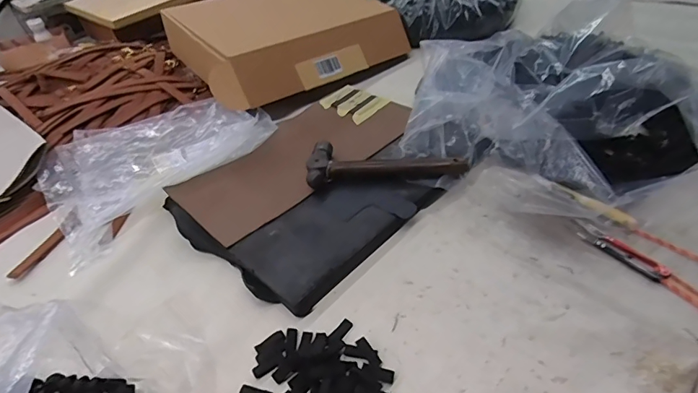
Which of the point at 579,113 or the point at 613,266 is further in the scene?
the point at 579,113

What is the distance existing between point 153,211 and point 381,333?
353 millimetres

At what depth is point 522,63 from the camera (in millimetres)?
535

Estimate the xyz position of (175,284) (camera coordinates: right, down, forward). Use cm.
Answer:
(-19.0, 9.6, 47.9)

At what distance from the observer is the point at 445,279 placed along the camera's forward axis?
1.422ft

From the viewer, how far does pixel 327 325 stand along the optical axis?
1.344ft

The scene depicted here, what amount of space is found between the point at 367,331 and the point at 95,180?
1.499 feet

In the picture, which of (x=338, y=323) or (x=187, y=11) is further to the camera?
(x=187, y=11)

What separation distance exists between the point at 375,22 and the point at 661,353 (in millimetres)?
696

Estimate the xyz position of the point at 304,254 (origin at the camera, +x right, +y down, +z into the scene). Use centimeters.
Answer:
(-4.7, 6.2, 46.2)

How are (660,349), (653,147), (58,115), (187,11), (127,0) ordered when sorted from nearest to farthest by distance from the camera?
1. (660,349)
2. (653,147)
3. (58,115)
4. (187,11)
5. (127,0)

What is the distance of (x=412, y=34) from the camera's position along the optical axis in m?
0.89

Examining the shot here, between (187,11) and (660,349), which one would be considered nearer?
(660,349)

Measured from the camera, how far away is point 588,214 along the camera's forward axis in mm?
470

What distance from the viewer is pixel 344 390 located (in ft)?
1.16

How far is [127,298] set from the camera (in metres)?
0.47

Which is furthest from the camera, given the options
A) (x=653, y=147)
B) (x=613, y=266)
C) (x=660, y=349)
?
(x=653, y=147)

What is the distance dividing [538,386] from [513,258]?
0.442ft

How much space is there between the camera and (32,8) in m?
1.17

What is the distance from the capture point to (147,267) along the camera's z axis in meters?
0.51

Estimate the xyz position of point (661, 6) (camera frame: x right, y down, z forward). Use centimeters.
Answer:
(66.8, -40.5, 91.9)

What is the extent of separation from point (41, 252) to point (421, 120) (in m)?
0.50

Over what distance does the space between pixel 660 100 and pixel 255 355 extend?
592 mm
